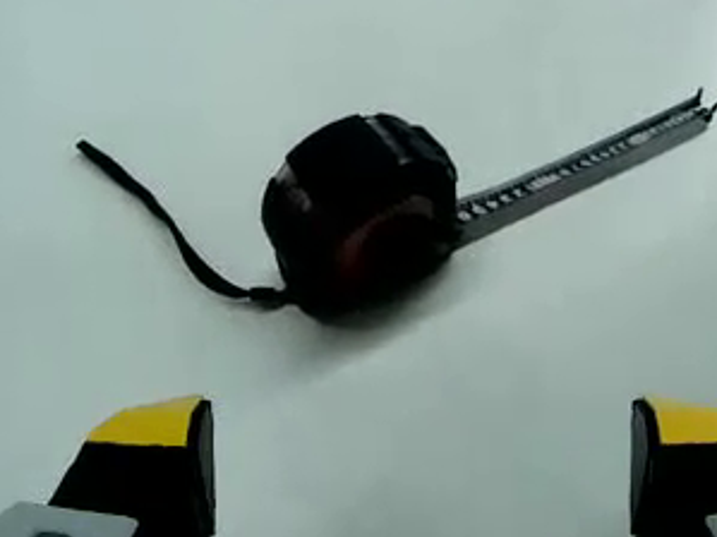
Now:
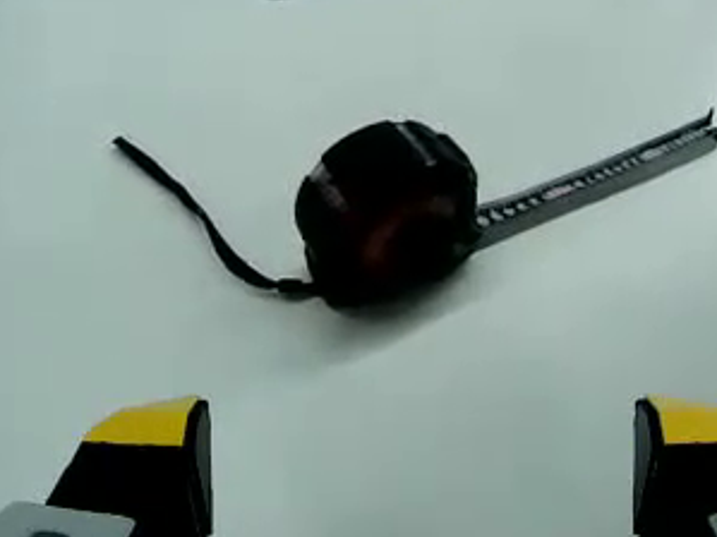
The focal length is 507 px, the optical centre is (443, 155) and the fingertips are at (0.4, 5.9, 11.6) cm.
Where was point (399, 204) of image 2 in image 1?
[372, 206]
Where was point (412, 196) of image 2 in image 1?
[387, 197]
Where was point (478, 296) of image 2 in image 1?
[464, 293]
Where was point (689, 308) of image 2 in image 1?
[682, 296]
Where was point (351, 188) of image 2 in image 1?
[319, 190]
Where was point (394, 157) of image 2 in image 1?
[365, 155]
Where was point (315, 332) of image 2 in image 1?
[294, 338]
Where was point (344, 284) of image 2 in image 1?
[319, 290]
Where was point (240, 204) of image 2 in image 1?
[206, 209]
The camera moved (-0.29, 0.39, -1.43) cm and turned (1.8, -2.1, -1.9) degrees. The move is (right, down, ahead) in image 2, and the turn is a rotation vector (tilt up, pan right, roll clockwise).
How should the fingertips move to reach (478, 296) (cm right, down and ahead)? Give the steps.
Match in image 1: (464, 293)
Lens distortion: small
Without the rotation = (464, 293) rotated by (-1.8, 2.1, 1.9) degrees = (478, 312)
Disparity in y = 312 - 296 = 16 px
Pixels from centre = 312 - 155 = 157 px
Depth = (focal length × move down - pixels from centre × move ahead) / disparity = (507 × 0.39 - 157 × (-1.43)) / 16 = (197.73 - (-224.51)) / 16 = 422.24 / 16 = 26.4 cm
Right of the camera ≈ 1.9 cm
Down from the camera ≈ 7.5 cm
Offset = (right, down, depth) - fingertips = (1.9, 7.5, 26.4) - (0.4, 5.9, 11.6) = (1.5, 1.6, 14.8) cm
Would closing now pinch that exact spot? no
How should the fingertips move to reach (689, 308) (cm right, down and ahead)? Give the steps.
Match in image 1: (682, 296)
Lens distortion: too large to triangulate
Depth ≈ 27.0 cm
Right of the camera ≈ 14.8 cm
Down from the camera ≈ 9.2 cm
Offset = (right, down, depth) - fingertips = (14.8, 9.2, 27.0) - (0.4, 5.9, 11.6) = (14.4, 3.3, 15.4) cm
Would closing now pinch that exact spot? no
